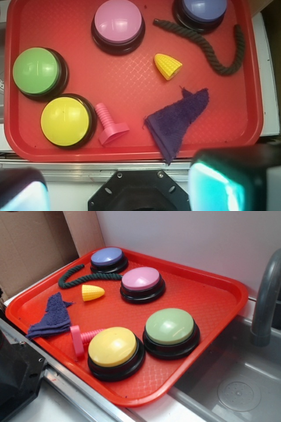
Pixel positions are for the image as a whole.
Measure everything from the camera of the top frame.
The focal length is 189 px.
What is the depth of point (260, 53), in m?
0.307
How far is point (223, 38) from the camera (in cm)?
30.4
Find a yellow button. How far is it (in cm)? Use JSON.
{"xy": [65, 121], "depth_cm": 26.8}
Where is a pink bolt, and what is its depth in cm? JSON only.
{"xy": [110, 126], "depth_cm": 26.1}
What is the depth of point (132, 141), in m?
0.293
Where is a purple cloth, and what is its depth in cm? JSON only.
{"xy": [178, 121], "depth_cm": 28.1}
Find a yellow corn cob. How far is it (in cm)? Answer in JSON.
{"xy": [168, 65], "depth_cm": 27.2}
